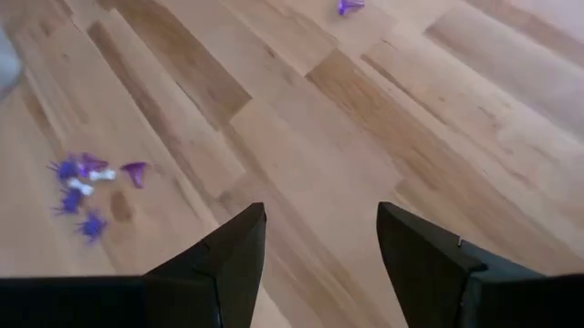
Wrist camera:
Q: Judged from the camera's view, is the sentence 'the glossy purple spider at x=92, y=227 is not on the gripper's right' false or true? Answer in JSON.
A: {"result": "true"}
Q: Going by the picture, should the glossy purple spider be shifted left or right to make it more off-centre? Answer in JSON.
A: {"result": "left"}
